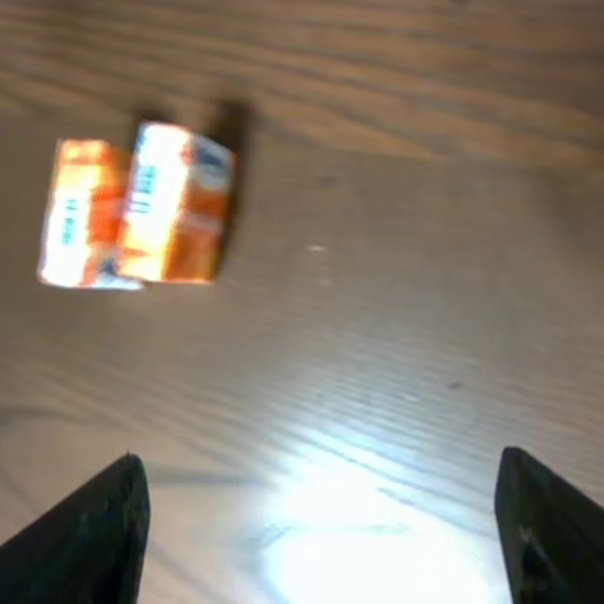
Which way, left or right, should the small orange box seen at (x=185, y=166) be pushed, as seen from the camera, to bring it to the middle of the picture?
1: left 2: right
2

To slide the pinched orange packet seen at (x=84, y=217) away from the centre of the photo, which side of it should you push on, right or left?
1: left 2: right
2

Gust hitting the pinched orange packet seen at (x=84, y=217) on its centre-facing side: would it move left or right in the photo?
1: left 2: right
1

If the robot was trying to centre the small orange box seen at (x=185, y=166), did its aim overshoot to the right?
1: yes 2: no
1

